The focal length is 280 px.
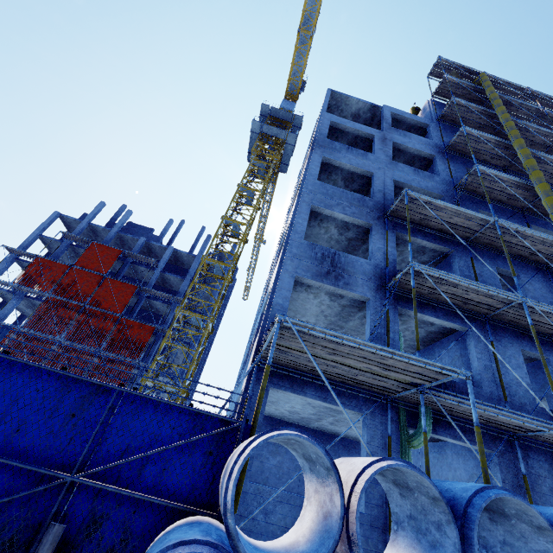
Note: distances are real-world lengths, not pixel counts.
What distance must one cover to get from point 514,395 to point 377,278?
581 centimetres

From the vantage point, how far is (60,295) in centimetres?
2973

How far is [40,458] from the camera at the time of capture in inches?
142

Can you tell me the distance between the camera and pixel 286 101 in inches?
1607

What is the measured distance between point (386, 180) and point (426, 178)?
9.10 ft

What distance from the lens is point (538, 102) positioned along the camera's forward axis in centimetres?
2164

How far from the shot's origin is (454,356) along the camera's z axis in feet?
37.0

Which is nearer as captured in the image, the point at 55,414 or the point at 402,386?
the point at 55,414

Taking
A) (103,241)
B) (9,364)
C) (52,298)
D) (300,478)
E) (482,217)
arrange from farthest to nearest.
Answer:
1. (103,241)
2. (52,298)
3. (300,478)
4. (482,217)
5. (9,364)

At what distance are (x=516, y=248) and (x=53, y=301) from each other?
126 ft

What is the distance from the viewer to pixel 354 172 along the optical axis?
15.5 meters

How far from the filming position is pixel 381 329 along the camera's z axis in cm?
958

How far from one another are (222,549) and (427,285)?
967 centimetres

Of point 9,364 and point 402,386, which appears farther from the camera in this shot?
point 402,386

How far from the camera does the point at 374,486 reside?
7023mm

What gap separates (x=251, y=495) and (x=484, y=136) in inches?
827

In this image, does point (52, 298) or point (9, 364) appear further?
point (52, 298)

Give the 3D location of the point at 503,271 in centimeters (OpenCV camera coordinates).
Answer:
(1049, -22, 1279)

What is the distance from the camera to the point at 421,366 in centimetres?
604

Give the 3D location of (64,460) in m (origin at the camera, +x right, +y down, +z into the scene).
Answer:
(-2.80, 2.44, 3.65)

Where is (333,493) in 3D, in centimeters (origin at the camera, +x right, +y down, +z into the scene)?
(60, 230, 293)

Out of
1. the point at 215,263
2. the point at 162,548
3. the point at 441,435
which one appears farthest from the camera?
the point at 215,263

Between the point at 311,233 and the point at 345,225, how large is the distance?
1806 millimetres
